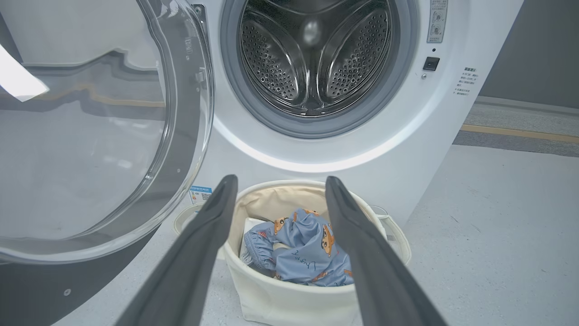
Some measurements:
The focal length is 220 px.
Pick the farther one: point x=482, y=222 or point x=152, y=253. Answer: Point x=482, y=222.
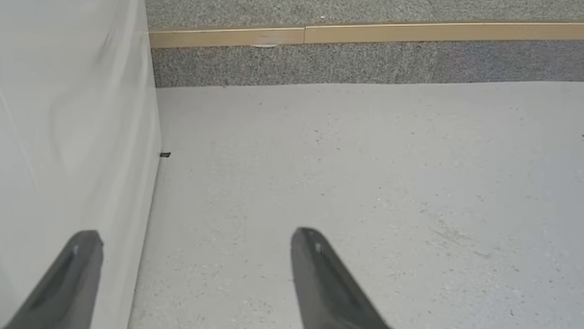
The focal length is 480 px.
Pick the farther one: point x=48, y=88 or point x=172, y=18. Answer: Point x=172, y=18.
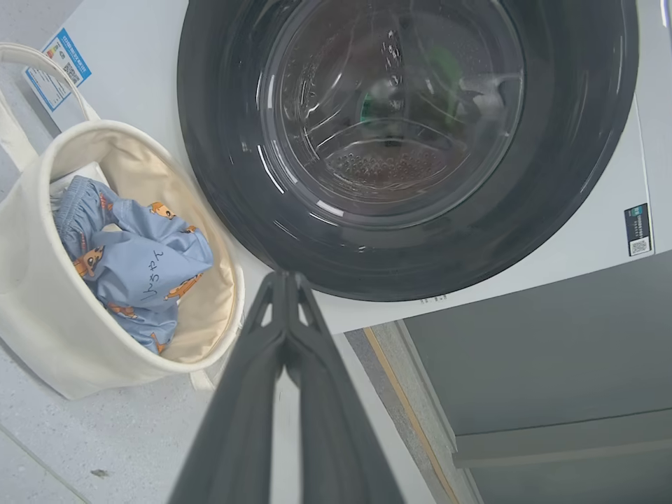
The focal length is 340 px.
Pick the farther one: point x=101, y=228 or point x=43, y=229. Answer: Point x=101, y=228.
